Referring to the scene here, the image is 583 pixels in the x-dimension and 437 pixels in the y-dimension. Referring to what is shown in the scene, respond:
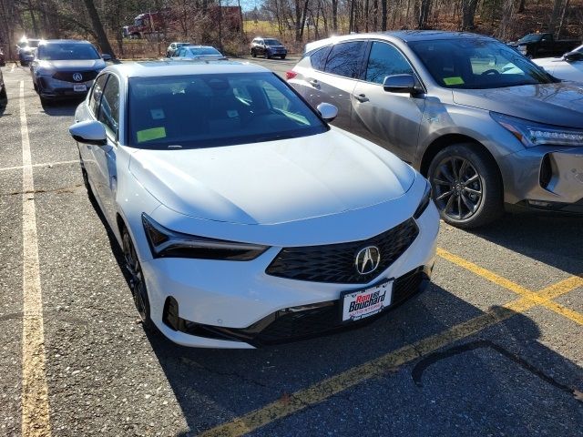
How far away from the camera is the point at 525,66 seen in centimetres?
497

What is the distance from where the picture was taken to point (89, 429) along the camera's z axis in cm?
220

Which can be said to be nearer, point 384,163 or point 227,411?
point 227,411

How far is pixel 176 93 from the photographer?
3.53m

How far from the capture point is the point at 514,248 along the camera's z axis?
397 centimetres

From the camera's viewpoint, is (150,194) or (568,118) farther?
(568,118)

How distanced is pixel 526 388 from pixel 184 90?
117 inches

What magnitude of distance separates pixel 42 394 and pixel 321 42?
5202 mm

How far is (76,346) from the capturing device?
9.07 feet

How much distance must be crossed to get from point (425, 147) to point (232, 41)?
38.8 meters

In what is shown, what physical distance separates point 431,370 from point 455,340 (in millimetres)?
345

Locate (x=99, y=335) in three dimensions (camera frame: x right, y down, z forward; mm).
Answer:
(-1159, 708, 2859)

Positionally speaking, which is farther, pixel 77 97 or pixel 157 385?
pixel 77 97

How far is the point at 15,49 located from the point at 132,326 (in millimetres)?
39784

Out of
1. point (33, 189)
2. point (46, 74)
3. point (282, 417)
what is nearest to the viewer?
point (282, 417)

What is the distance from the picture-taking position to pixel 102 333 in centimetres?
288

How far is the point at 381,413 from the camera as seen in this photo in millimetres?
2285

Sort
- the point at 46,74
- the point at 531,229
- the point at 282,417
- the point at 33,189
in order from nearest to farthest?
the point at 282,417, the point at 531,229, the point at 33,189, the point at 46,74

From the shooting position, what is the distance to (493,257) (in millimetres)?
3836

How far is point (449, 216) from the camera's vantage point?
441cm

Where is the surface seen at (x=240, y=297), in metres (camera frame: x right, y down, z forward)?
(-0.24, 0.36, 2.19)

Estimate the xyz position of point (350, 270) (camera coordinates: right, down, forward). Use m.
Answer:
(0.29, 0.26, 2.31)

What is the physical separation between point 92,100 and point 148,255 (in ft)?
9.33
